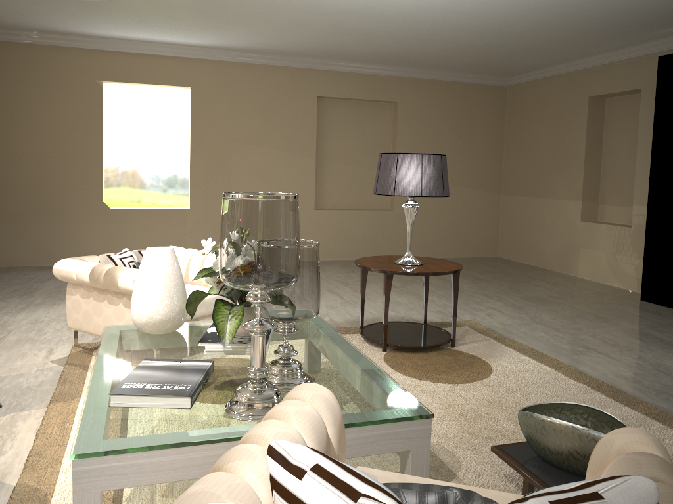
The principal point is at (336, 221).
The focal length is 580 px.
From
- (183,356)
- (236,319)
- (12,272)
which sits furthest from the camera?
(183,356)

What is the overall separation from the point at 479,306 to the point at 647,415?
7.12ft

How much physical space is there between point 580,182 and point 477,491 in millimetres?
5585

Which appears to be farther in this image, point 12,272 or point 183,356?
point 183,356

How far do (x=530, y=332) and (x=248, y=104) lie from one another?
403 centimetres

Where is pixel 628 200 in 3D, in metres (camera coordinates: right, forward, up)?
(3.00, 5.97, 0.21)

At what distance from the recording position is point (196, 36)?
5.80m

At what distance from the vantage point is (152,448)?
351cm

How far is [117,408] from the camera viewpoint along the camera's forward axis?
6.88 metres

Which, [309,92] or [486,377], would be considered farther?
[309,92]

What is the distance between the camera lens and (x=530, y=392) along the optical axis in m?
2.86

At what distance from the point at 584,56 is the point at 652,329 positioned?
3225 millimetres

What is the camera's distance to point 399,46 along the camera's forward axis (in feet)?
19.6

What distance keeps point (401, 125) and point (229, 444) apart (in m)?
5.91

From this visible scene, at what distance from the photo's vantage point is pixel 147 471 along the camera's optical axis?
1586mm

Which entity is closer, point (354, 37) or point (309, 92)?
point (354, 37)

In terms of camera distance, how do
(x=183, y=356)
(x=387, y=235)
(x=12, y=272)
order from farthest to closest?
(x=387, y=235) → (x=183, y=356) → (x=12, y=272)

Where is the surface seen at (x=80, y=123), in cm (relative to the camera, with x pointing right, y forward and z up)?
(-266, 605, 101)

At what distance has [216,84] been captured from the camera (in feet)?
21.1

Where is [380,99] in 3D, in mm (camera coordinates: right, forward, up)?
(529, 7047, 1473)

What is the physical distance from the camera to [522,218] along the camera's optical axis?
7.28 metres

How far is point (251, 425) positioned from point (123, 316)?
0.92 m

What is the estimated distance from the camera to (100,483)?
155cm
